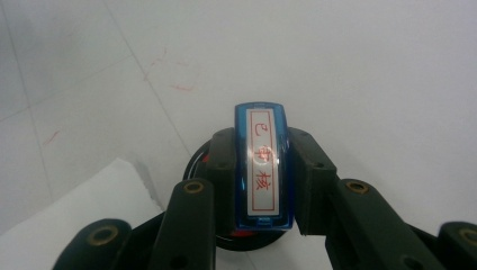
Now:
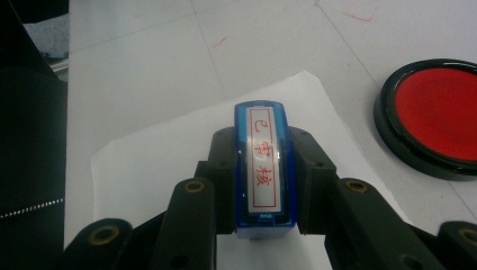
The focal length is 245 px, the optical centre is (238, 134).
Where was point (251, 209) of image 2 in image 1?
moved
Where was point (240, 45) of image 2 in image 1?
[71, 137]
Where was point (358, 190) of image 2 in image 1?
on the gripper
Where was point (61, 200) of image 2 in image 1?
out of view
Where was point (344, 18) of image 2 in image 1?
[169, 90]
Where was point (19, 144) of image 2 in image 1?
out of view
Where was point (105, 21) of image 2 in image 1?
out of view
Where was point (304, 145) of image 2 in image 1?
on the gripper
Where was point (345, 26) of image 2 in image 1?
[170, 99]
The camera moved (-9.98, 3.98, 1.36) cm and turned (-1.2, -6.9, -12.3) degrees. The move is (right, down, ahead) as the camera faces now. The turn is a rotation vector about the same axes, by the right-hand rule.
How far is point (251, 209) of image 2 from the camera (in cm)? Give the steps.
Same point in image 1: it moved, so can't triangulate
Estimated depth ≈ 8.3 cm
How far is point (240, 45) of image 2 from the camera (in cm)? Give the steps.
Same point in image 1: (71, 137)
Lens distortion: small
Without the rotation = (71, 137) rotated by (1.2, 6.9, 12.3) degrees = (114, 102)
Parallax in x = 114 - 240 = -126 px
Pixels from centre = 114 - 238 = -124 px
Depth = (focal length × move right - pixels from centre × move ahead) / parallax = (245 × (-9.98) - (-124) × 1.36) / (-126) = (-2445.1 - (-168.64)) / (-126) = -2276.46 / (-126) = 18.1 cm
